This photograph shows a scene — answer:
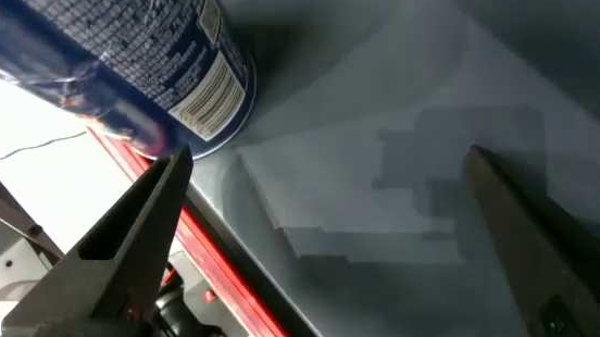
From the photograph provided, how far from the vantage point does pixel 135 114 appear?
10.2 cm

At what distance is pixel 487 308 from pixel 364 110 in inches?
3.27

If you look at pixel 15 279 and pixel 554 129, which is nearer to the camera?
pixel 554 129

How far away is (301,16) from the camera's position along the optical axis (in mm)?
150

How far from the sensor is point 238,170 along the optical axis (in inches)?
5.53

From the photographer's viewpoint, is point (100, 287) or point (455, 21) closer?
point (100, 287)

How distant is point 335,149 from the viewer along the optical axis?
13.8 cm

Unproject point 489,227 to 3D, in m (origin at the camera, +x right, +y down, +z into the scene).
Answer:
(0.057, 0.018, 0.108)

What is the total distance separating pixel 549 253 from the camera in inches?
3.15

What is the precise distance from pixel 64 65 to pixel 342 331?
4.57 inches

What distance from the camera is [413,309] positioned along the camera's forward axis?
4.92 inches

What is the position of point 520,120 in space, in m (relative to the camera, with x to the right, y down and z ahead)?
(0.083, -0.018, 0.134)

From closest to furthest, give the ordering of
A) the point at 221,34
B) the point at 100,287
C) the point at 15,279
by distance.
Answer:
1. the point at 100,287
2. the point at 221,34
3. the point at 15,279

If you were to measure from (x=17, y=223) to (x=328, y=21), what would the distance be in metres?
0.364

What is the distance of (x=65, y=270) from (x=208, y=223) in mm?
73

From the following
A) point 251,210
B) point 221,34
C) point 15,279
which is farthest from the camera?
point 15,279

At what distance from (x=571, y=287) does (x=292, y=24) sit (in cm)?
12.9

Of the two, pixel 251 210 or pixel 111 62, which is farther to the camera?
pixel 251 210

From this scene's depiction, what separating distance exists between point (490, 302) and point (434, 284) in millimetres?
20

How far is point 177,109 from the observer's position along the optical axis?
0.109 metres

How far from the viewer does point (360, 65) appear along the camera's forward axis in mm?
143

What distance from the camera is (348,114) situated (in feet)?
0.459

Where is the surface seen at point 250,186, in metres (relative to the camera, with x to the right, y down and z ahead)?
(-0.019, 0.007, 0.138)
